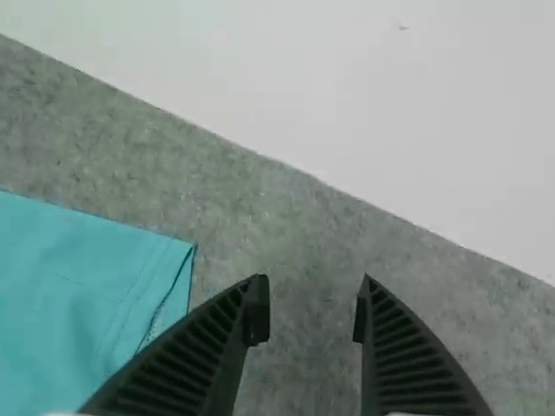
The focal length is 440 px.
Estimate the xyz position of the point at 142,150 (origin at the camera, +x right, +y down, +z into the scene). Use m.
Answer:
(-0.087, -0.037, 0.288)

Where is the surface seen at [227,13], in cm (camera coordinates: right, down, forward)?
(-2.7, -10.5, 24.1)

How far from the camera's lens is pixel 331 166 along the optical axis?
317 mm

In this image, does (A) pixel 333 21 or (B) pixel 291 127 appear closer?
(A) pixel 333 21

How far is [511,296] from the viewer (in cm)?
36.2

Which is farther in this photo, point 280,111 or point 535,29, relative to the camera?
point 280,111

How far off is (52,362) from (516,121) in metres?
0.281

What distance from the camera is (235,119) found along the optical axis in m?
0.302

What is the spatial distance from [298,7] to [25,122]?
6.74 inches

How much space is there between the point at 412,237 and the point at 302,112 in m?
0.142

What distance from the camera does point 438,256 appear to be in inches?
13.80

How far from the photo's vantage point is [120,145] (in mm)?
284

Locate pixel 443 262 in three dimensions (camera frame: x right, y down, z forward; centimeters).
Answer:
(13.5, 4.5, 34.9)

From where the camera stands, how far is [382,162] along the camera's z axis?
0.305 metres

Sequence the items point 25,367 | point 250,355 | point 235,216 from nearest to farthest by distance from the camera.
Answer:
point 25,367 → point 250,355 → point 235,216

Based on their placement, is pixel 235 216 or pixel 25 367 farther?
pixel 235 216

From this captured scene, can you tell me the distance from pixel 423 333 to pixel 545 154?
22.7 cm

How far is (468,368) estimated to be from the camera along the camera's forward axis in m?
0.307

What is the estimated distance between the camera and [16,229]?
0.234 meters

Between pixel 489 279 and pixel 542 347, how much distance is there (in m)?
0.067

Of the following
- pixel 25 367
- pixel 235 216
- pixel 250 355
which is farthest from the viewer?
pixel 235 216

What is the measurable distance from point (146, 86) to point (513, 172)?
0.250 meters

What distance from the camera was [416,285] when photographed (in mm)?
326
